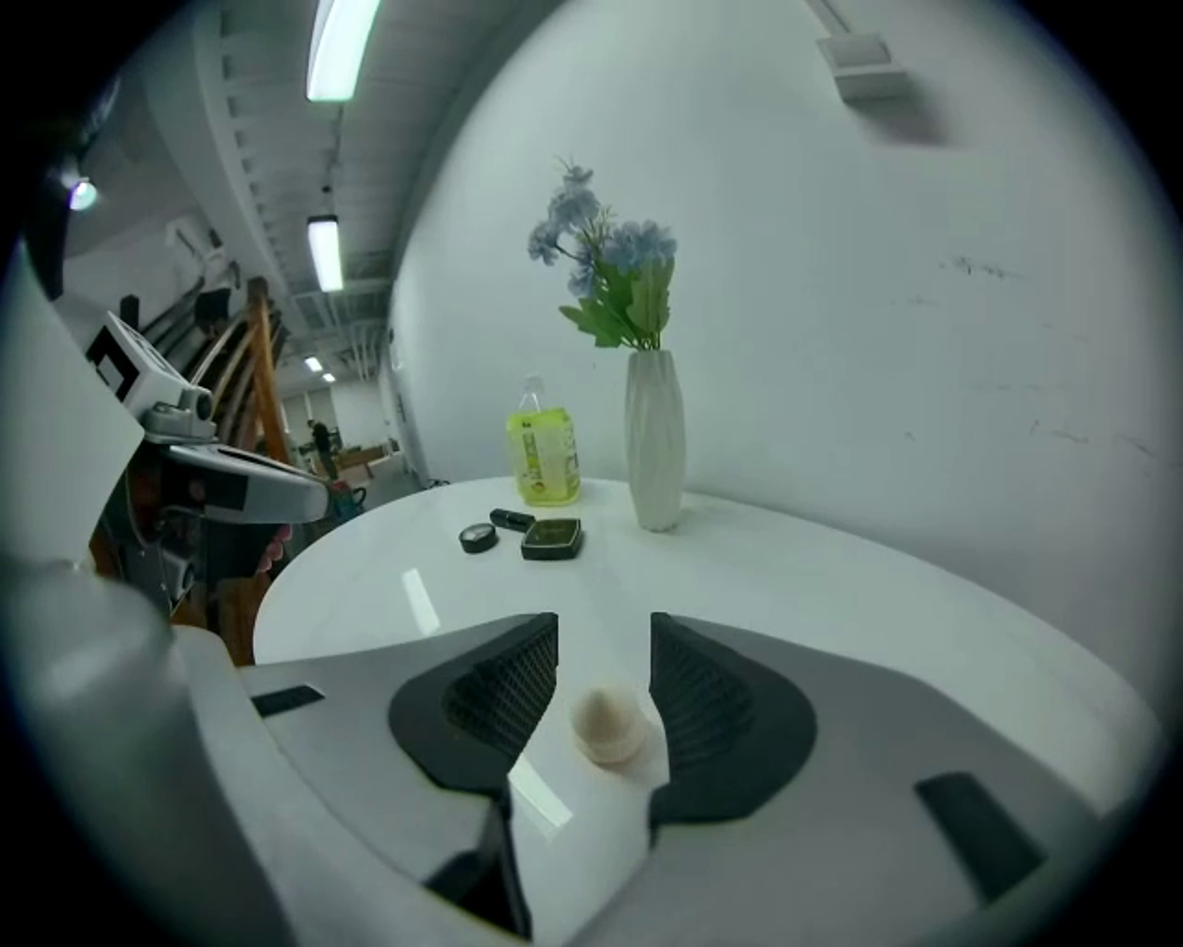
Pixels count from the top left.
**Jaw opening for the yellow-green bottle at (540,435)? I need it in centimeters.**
Roughly 10.5 centimeters.

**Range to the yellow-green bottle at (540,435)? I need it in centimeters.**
Roughly 40.6 centimeters.

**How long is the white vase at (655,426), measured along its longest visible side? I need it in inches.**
Looks like 8.2 inches.

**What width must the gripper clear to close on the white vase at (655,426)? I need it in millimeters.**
64 millimeters

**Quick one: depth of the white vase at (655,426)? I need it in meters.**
Depth: 0.292 meters.

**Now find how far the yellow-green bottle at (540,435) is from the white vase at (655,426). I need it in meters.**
I get 0.186 meters.

